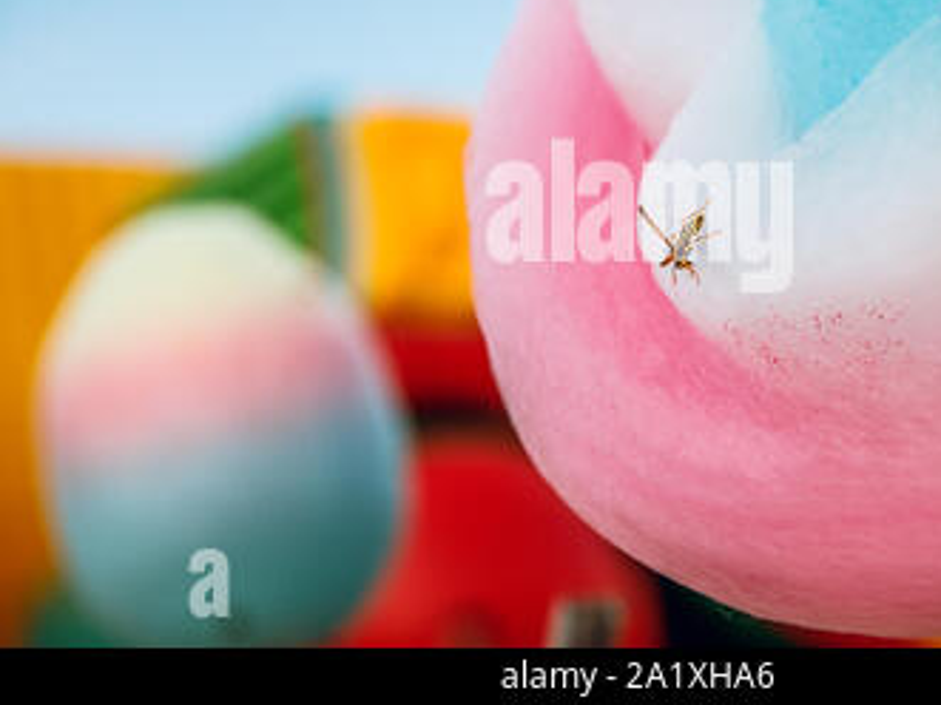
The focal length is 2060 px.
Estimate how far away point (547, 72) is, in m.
0.473
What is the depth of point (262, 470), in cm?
61.4
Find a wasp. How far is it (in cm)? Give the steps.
Position in the image: (683, 243)
Endpoints: (675, 282), (689, 214)
Size in the image = sqrt((689 - 675)**2 + (282 - 214)**2) = 69 px
Physical size ~ 1.5 cm
Depth = focal length * physical size / size in the image = 2060 * 1.5 / 69 = 44.8 cm
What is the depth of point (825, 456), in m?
0.443
